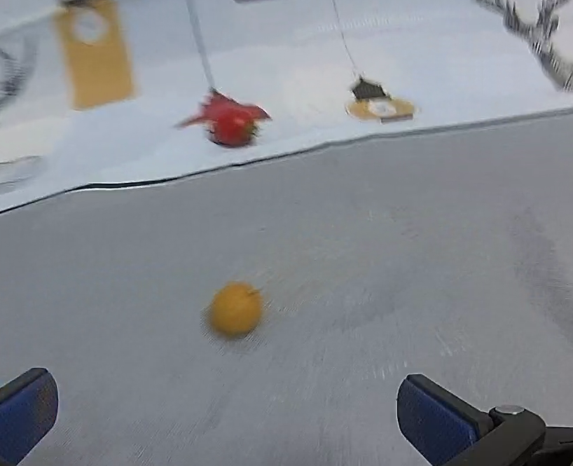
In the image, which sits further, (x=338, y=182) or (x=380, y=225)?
(x=338, y=182)

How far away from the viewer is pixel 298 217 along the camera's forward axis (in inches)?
12.72

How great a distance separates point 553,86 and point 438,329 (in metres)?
0.338

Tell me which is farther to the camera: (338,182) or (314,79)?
(314,79)

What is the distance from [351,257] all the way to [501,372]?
0.349 feet

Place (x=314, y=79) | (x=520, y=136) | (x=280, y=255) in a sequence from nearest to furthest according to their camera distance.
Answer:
(x=280, y=255) < (x=520, y=136) < (x=314, y=79)

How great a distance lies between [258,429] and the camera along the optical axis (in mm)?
214

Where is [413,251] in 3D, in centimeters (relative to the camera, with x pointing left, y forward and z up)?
(-7.3, 29.6, -1.0)

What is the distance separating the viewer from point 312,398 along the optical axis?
226mm

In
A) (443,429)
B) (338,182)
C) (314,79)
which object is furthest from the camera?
(314,79)

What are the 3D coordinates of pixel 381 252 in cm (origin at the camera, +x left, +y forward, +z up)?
(-5.4, 29.6, -1.1)

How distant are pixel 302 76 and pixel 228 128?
4.23 inches

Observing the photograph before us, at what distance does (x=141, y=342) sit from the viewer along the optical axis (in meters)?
0.253

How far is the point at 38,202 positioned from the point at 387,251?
24.4 centimetres

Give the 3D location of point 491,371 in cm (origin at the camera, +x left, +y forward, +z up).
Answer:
(-9.8, 22.9, -6.4)

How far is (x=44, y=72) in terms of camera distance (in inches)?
16.97

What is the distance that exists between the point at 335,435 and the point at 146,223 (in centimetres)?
18.5

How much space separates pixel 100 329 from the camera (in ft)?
0.852

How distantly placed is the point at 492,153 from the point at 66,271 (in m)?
0.308

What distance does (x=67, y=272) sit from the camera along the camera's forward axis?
0.293 metres

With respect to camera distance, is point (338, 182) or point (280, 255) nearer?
point (280, 255)

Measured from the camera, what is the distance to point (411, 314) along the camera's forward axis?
0.853 ft

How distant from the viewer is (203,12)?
442 mm
